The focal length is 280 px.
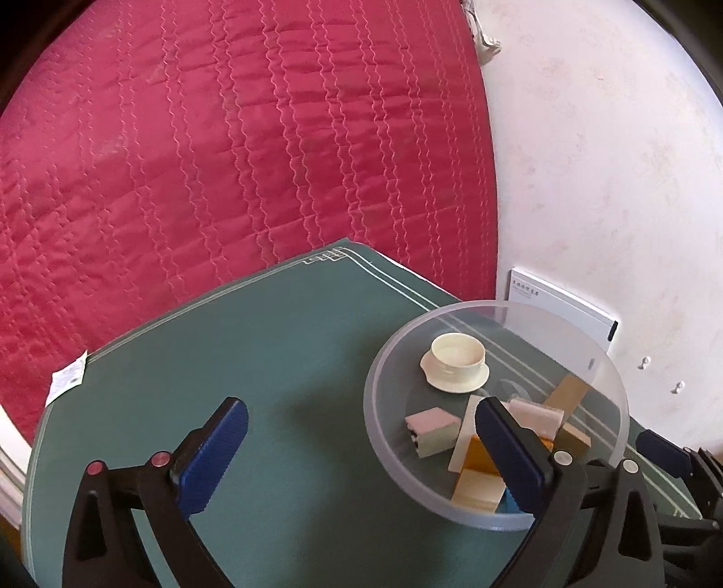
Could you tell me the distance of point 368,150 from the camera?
1.673 feet

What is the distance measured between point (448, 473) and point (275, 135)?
558 millimetres

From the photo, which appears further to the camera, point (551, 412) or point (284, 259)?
point (284, 259)

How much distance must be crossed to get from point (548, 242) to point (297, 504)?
84.2 cm

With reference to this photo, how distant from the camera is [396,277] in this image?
1.366 ft

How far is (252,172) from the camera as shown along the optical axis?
433mm

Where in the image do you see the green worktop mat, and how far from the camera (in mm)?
[280,344], 325 mm

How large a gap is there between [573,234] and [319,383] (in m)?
0.74

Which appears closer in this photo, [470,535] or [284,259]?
[470,535]

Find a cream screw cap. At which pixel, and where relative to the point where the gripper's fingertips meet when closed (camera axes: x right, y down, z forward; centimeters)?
[457,362], offset (8.0, 0.3, 9.4)

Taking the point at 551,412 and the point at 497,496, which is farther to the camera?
the point at 551,412

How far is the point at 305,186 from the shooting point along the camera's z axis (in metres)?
0.49

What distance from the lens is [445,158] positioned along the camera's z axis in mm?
591

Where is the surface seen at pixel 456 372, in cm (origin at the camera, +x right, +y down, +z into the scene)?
(7.8, 4.6, 22.1)

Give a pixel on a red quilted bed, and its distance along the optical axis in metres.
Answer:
(226,136), 0.376 metres

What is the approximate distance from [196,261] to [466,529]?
21.95 inches

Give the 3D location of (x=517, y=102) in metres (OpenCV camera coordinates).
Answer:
(0.424, -0.590, 0.504)

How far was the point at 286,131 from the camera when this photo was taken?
42.1cm

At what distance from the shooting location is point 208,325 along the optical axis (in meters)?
0.38

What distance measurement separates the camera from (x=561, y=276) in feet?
2.16
